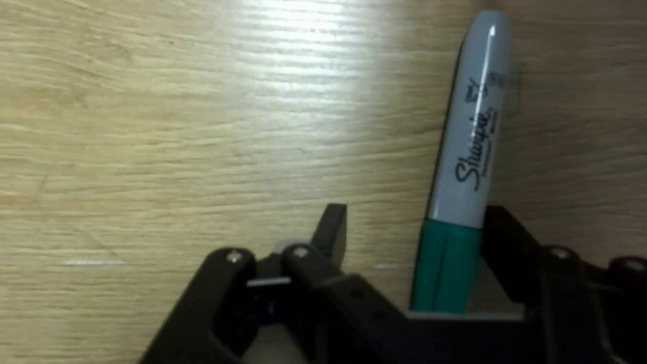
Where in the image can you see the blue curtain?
The camera can't see the blue curtain from here.

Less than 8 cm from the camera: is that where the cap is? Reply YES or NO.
NO

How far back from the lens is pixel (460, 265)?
It's roughly 16.6 cm from the lens.

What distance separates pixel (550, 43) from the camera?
About 18.3 cm from the camera.

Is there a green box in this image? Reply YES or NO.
NO

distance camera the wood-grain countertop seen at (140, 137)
17.2 cm or so.

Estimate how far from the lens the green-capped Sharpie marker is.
That's 16.7 cm.

